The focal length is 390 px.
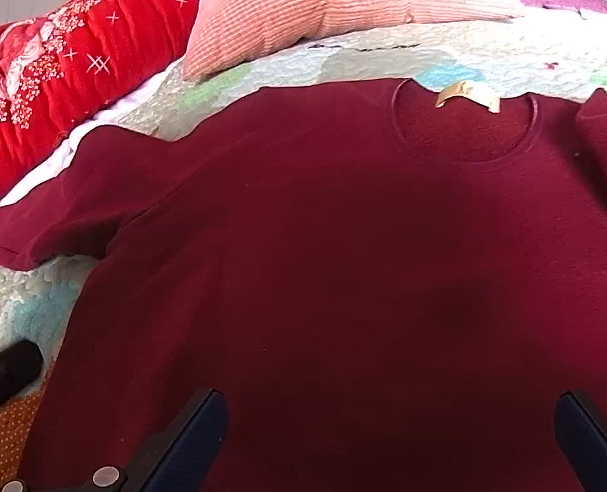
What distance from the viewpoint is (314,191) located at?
215mm

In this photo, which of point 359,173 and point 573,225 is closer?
point 573,225

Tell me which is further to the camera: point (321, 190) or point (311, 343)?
point (321, 190)

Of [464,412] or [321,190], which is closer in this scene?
[464,412]

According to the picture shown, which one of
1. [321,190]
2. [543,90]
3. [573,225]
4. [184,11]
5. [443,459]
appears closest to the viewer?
[443,459]

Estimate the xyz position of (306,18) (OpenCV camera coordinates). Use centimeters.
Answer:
(-0.9, -26.2, 39.7)

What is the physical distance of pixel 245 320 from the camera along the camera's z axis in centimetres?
16.6

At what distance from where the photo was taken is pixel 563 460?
0.090m

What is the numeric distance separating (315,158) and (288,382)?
0.142 m

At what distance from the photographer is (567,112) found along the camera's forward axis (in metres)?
0.210

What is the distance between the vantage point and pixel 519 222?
16.5cm

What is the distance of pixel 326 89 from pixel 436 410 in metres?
0.248

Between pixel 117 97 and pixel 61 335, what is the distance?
457 mm

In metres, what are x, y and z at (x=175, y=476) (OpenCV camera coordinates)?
(-0.033, 0.053, 0.078)

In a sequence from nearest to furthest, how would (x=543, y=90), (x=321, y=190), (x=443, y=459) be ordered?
1. (x=443, y=459)
2. (x=321, y=190)
3. (x=543, y=90)

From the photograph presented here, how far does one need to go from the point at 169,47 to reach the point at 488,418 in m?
0.646

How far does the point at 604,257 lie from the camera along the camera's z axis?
0.137 meters

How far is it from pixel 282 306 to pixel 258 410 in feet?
0.153

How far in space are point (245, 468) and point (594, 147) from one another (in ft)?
0.667

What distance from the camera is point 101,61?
18.29 inches

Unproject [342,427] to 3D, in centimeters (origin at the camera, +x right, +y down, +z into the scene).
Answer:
(1.1, 6.2, 12.3)

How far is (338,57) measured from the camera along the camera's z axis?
365 millimetres

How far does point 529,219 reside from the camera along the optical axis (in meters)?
0.164
